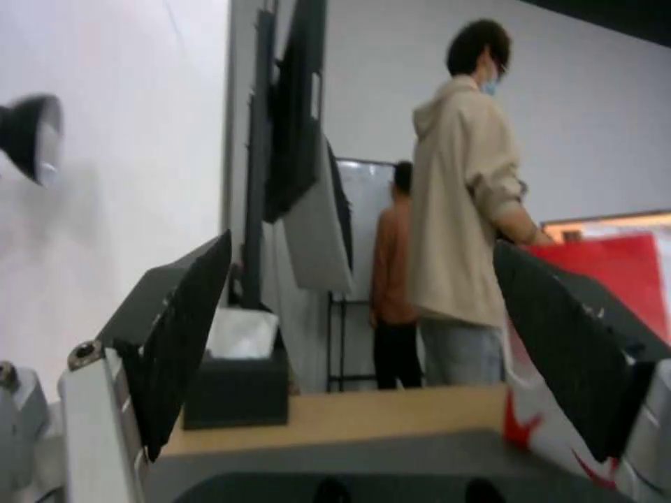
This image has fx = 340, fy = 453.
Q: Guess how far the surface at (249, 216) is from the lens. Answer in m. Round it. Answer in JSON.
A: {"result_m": 1.0}
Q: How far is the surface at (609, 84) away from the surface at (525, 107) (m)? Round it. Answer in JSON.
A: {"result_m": 1.2}
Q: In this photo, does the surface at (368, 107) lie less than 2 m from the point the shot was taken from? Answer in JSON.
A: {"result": false}
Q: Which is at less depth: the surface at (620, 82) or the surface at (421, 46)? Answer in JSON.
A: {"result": "surface at (421, 46)"}
